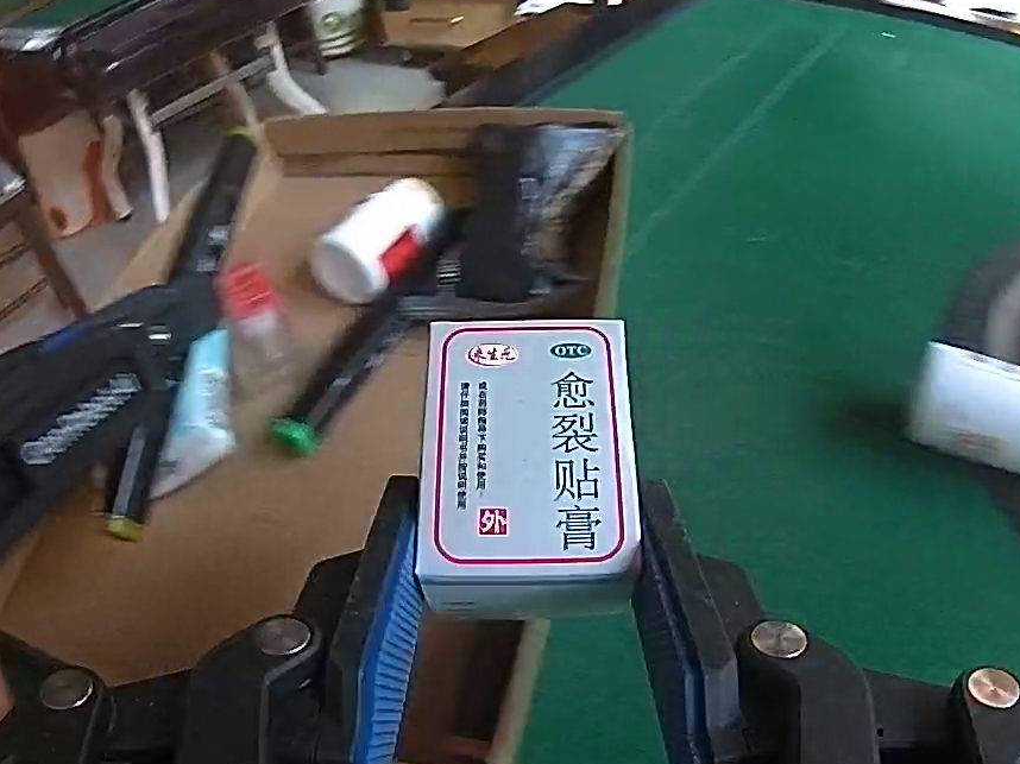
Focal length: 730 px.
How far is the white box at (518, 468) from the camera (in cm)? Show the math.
Actual size ≈ 3.2 cm
Edges: (421, 468), (635, 468)
Apparent size = 635 - 421 = 214 px
Depth = focal length * actual size / apparent size = 730 * 3.2 / 214 = 10.9 cm
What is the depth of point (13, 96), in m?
2.091
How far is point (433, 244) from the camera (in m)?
0.306
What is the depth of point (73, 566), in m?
0.219
